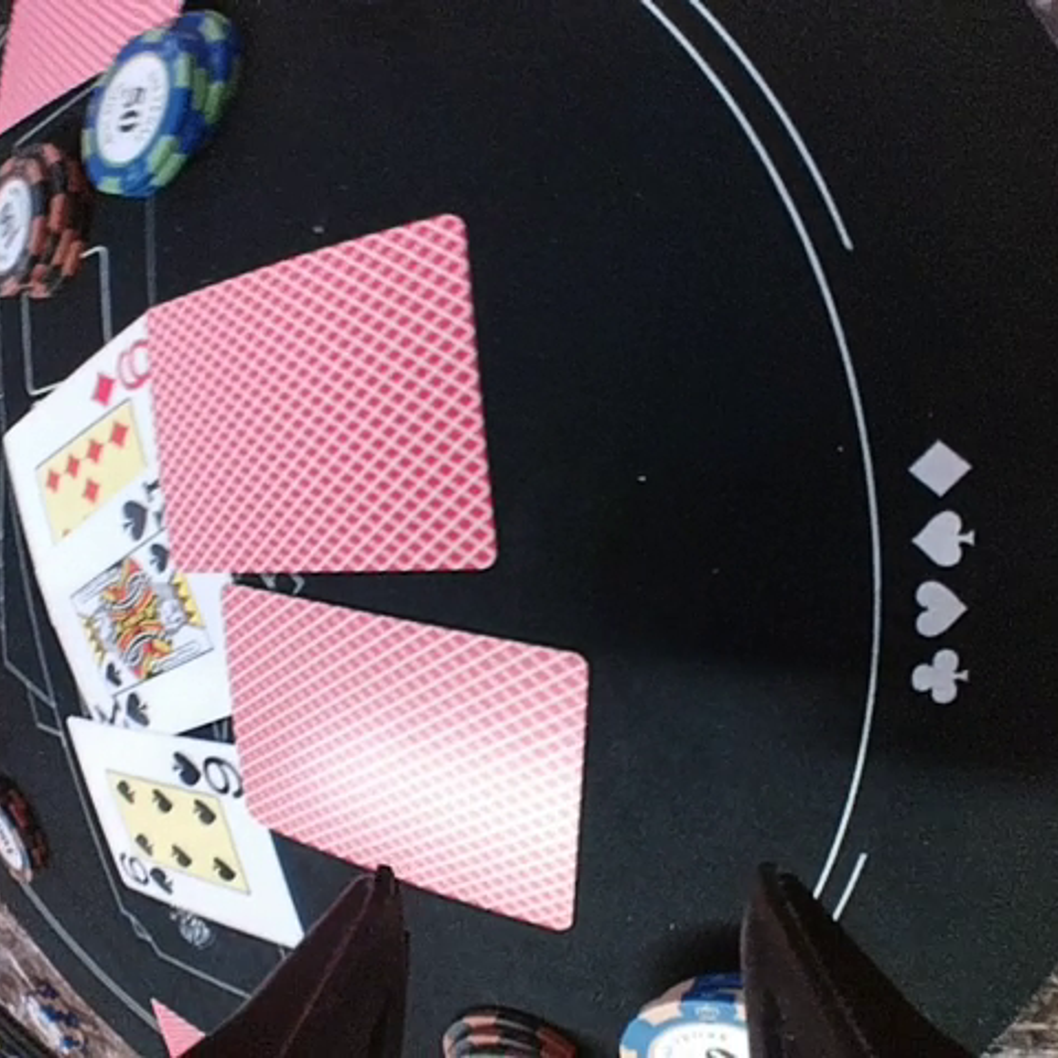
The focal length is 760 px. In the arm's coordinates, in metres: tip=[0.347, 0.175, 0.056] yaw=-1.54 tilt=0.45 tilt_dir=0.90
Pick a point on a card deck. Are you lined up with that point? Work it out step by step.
Card deck: at (439, 750)
Going straight down, the gripper lands at: (651, 788)
Error right in the picture ~ -0.044 m
Error up in the picture ~ 0.000 m
Picture right, in the arm's axes = (cos(yaw), sin(yaw)) = (cos(-1.54), sin(-1.54)) = (0.031, -1.000)
Picture up, in the arm's axes = (-sin(yaw), cos(yaw)) = (1.000, 0.031)
Move = error right * picture right + error up * picture up = -0.044 * (0.031, -1.000) + 0.000 * (1.000, 0.031) = (-0.001, 0.044) m
Target = tip + move = (0.347, 0.175) + (-0.001, 0.044) = (0.346, 0.219) m
Distance to move = sqrt((-0.001)**2 + 0.044**2) = 0.044 m
Lined up (within 0.02 m)? 0.044 >= 0.02, so no
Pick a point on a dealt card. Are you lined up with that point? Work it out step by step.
Dealt card: at (320, 417)
Going straight down, the gripper lands at: (651, 788)
Error right in the picture ~ -0.067 m
Error up in the picture ~ 0.066 m
Picture right, in the arm's axes = (cos(yaw), sin(yaw)) = (cos(-1.54), sin(-1.54)) = (0.031, -1.000)
Picture up, in the arm's axes = (-sin(yaw), cos(yaw)) = (1.000, 0.031)
Move = error right * picture right + error up * picture up = -0.067 * (0.031, -1.000) + 0.066 * (1.000, 0.031) = (0.064, 0.069) m
Target = tip + move = (0.347, 0.175) + (0.064, 0.069) = (0.411, 0.244) m
Distance to move = sqrt(0.064**2 + 0.069**2) = 0.094 m
Lined up (within 0.02 m)? 0.094 >= 0.02, so no
